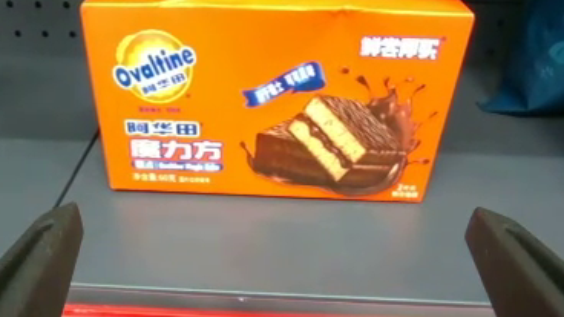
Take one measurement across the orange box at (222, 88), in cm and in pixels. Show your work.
Actual size ≈ 16.6 cm
Edge pixels: (92, 83), (450, 98)
Apparent size = √((450 − 92)² + (98 − 83)²) = 358 px
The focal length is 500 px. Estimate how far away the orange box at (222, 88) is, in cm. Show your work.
Distance = focal length × actual size / apparent size = 500 × 16.6 / 358 = 23.2 cm
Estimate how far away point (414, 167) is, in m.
0.256
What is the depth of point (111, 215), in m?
0.258
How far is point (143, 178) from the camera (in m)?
0.263
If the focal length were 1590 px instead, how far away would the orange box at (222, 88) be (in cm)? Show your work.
Distance = focal length × actual size / apparent size = 1590 × 16.6 / 358 = 73.7 cm
